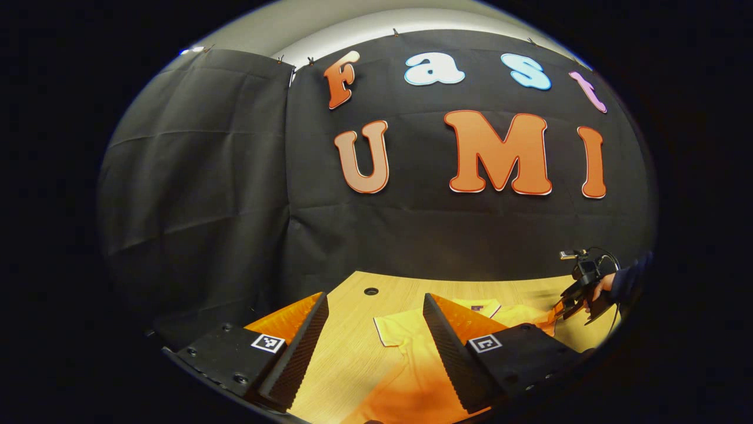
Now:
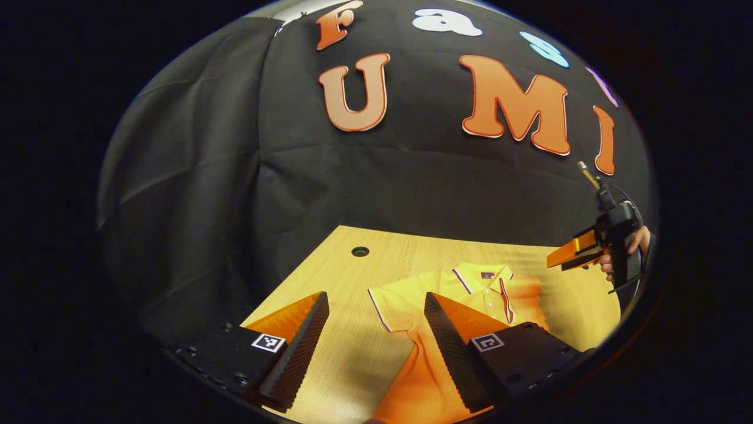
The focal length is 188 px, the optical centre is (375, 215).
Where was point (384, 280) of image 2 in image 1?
[388, 312]
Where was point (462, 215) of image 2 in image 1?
[456, 260]
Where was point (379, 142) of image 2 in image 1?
[386, 203]
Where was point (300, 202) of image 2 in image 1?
[323, 250]
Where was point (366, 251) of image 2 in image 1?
[376, 291]
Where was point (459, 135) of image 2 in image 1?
[448, 194]
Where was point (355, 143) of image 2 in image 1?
[367, 203]
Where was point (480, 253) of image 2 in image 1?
[474, 290]
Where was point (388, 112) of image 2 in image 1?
[390, 178]
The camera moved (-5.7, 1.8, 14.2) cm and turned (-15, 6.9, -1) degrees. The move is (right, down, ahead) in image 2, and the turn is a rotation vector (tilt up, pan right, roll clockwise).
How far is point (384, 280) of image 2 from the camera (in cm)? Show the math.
Match in image 1: (388, 312)
Lens distortion: too large to triangulate
Depth: about 44.6 cm
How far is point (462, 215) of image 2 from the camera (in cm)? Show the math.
Match in image 1: (456, 260)
Lens distortion: too large to triangulate
Depth: about 56.3 cm
